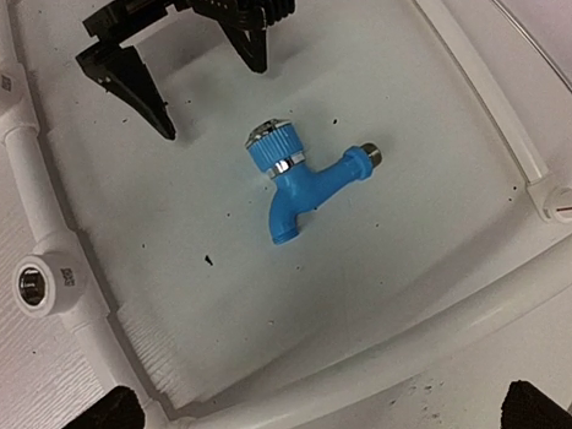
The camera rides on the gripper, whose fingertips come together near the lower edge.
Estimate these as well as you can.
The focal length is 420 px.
[INFO] the blue faucet at (301,180) from gripper fingertips: 21.9 cm
